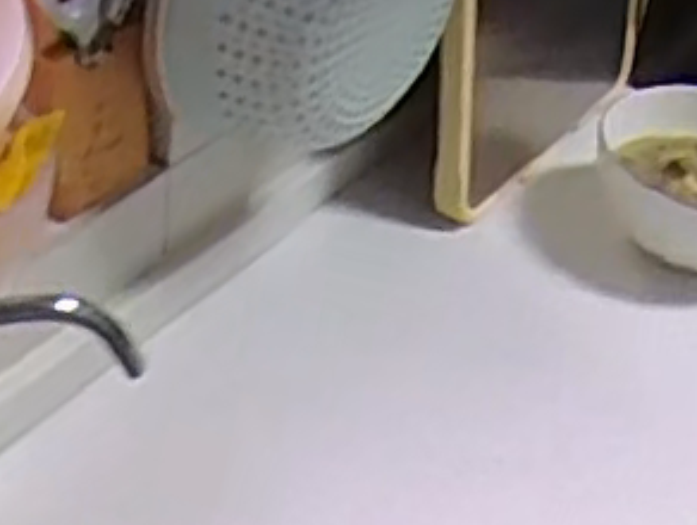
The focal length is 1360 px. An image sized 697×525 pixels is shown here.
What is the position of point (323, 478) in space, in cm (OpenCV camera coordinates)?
(-1.8, 15.8, 98.8)

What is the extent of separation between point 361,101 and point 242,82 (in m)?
0.081

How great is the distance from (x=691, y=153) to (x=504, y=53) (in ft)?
0.672

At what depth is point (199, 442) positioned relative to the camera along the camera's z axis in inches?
37.79

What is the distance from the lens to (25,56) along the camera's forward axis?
643 millimetres

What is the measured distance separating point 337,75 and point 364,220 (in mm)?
238

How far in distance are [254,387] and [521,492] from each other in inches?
8.57

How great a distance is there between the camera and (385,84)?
776 mm

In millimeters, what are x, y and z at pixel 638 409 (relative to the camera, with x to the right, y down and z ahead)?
(206, 105, 980)

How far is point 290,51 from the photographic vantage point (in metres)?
0.710

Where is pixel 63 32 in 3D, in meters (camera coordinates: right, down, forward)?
(-0.147, -0.119, 0.693)

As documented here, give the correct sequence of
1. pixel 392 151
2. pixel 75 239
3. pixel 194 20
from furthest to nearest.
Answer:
pixel 392 151
pixel 75 239
pixel 194 20

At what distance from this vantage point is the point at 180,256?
2.922 feet

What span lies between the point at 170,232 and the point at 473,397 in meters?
0.250

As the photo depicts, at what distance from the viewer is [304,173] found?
0.899 metres

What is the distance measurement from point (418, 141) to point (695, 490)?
335 mm

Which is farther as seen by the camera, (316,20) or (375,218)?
(375,218)

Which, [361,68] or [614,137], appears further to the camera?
[614,137]

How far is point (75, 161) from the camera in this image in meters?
0.774

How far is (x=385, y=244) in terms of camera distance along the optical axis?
0.956 meters

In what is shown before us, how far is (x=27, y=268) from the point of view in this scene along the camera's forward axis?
73.2 cm

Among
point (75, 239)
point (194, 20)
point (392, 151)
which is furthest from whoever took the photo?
point (392, 151)

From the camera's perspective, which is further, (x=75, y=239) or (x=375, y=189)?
(x=375, y=189)
